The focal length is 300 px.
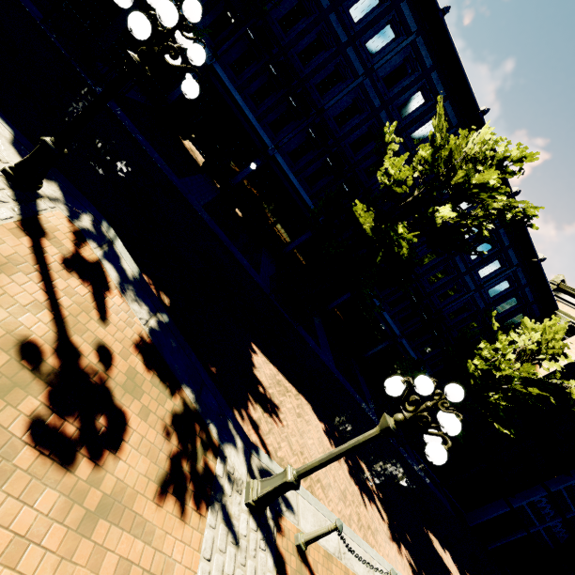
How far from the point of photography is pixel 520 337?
16.0 metres

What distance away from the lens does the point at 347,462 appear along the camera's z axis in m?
9.70

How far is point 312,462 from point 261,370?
150 inches

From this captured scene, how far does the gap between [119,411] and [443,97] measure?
64.2 ft

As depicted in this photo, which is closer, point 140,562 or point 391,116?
point 140,562

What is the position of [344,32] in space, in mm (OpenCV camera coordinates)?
(2749, -12363, 14511)

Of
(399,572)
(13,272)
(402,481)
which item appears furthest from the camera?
(402,481)

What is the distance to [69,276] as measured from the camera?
4419mm

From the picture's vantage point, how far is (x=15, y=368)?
3.13m

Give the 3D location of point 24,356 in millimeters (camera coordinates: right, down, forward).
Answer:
(-2879, 757, 3281)

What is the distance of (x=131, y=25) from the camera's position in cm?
339

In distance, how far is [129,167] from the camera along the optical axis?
8.63m

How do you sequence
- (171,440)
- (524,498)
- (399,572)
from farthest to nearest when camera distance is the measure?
(524,498), (399,572), (171,440)

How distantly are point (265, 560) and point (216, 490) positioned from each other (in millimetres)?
1253

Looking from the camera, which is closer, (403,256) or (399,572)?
(399,572)

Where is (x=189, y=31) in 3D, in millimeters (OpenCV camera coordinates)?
(-1316, -3427, 3993)

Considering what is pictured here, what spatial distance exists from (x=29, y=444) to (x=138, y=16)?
4654 millimetres

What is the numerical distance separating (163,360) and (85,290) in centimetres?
163

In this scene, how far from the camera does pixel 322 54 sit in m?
14.9

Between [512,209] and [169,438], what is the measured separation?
1439 centimetres

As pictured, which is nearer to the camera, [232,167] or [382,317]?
[232,167]

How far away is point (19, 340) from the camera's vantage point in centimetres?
333

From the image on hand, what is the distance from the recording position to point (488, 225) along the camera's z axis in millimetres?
12971
